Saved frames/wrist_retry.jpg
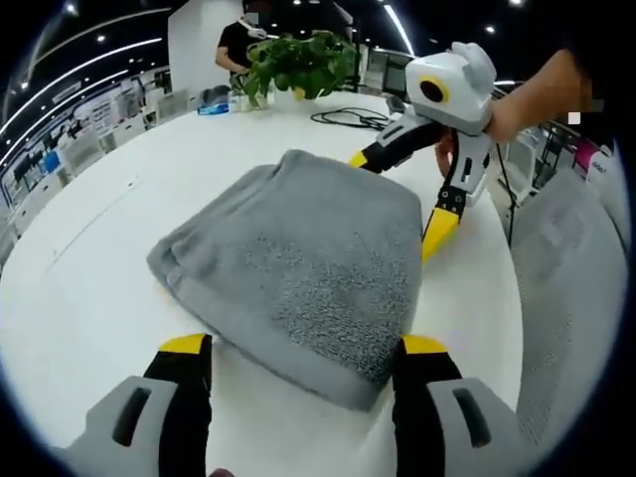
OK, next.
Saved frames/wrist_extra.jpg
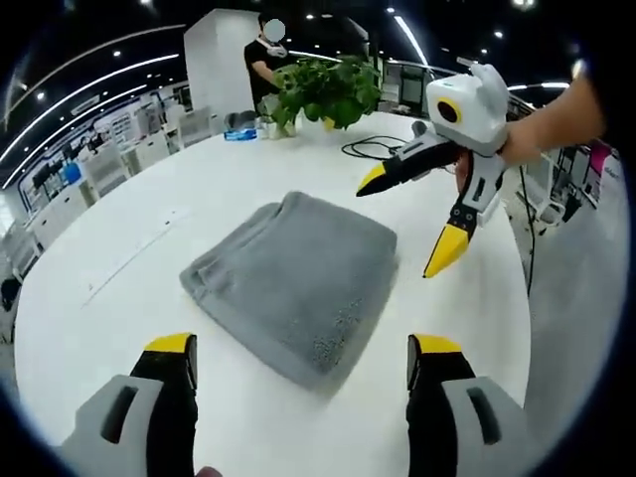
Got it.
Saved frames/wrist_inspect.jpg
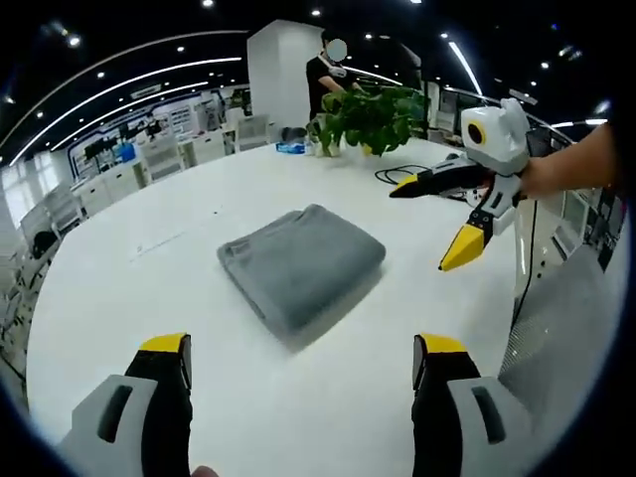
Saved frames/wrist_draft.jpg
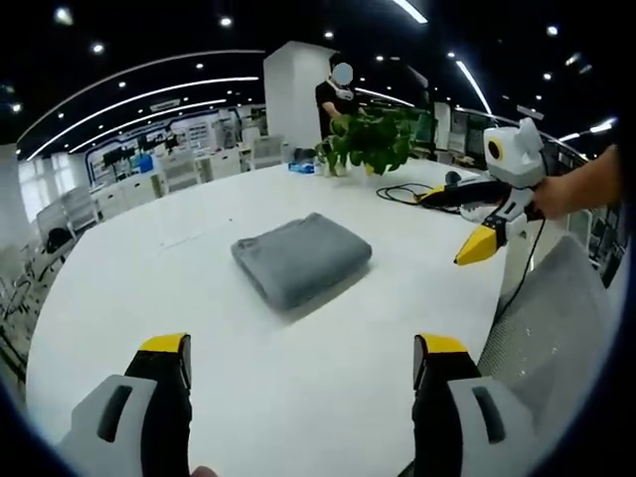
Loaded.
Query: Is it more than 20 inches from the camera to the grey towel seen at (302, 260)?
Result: Nope
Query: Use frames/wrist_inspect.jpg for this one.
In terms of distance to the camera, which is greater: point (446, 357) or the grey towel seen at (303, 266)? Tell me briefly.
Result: That's the grey towel seen at (303, 266).
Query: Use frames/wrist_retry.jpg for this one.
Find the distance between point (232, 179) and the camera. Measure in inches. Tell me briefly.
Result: Roughly 10 inches.
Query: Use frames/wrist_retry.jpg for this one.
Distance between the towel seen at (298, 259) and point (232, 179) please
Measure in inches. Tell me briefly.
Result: That's roughly 8 inches.
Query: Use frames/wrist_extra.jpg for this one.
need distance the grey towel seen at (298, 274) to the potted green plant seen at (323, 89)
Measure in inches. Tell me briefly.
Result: It comes to 21 inches.
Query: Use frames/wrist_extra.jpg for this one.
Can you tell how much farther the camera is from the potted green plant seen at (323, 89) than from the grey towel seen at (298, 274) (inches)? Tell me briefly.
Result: The potted green plant seen at (323, 89) is 11 inches farther back.
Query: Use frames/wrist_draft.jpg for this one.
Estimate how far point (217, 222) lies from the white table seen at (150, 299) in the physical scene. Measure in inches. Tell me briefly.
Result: Estimated: 12 inches.
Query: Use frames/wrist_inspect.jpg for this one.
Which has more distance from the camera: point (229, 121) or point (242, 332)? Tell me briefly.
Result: Point (229, 121) is further away.
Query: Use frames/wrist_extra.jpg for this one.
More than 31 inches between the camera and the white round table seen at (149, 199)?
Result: Nope
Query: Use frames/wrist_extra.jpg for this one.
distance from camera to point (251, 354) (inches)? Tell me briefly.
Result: I'd say 7 inches.
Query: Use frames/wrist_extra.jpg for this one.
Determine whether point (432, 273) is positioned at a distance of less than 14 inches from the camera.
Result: Yep
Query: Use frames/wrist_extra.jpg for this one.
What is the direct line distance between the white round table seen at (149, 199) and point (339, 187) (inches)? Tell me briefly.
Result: My estimate is 19 inches.
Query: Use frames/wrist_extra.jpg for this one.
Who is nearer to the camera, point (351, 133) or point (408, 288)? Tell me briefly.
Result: The nearer one is point (408, 288).
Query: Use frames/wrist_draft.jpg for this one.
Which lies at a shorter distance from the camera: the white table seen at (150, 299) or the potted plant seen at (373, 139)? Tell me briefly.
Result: The white table.
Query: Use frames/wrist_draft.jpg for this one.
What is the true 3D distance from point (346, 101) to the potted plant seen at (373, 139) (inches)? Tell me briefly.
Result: Close to 46 inches.
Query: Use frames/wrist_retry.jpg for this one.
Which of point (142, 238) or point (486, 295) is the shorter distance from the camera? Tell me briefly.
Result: Should be point (486, 295).
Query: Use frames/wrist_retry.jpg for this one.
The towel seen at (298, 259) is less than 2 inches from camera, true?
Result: Nope
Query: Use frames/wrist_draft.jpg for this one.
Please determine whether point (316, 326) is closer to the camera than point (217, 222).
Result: Yep
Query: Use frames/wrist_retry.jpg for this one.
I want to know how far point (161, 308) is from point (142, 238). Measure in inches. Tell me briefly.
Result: About 4 inches apart.
